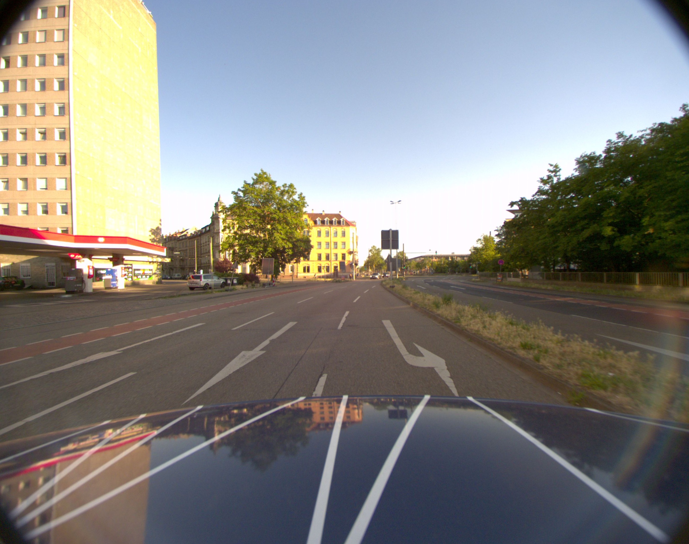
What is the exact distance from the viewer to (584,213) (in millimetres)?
16517

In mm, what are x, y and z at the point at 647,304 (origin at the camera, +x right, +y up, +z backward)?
(14610, -1461, -11737)

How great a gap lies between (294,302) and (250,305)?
242cm

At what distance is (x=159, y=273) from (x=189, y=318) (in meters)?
37.4

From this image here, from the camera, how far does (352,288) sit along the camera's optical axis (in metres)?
24.6

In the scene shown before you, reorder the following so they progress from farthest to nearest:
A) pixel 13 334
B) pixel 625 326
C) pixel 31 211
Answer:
pixel 31 211, pixel 13 334, pixel 625 326

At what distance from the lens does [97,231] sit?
2923 cm

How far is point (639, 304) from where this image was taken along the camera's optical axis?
39.0 feet

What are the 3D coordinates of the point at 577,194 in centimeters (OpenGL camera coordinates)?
(1782, 617, -1864)

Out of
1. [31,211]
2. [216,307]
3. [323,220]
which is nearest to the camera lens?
[216,307]

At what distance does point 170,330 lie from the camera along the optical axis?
7858mm

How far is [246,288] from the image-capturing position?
25.7m

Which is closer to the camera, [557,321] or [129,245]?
[557,321]

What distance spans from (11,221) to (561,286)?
2214 inches

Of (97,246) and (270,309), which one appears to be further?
(97,246)

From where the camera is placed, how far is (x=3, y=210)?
27067mm

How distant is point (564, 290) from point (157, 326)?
82.0 feet

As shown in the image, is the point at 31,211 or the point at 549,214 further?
the point at 31,211

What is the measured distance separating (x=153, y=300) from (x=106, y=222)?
24.1 metres

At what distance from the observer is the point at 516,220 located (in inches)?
968

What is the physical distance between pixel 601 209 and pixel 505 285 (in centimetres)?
995

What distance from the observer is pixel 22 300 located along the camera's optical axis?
54.0 feet

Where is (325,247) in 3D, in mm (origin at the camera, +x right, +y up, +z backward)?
(-6018, 8000, -70594)
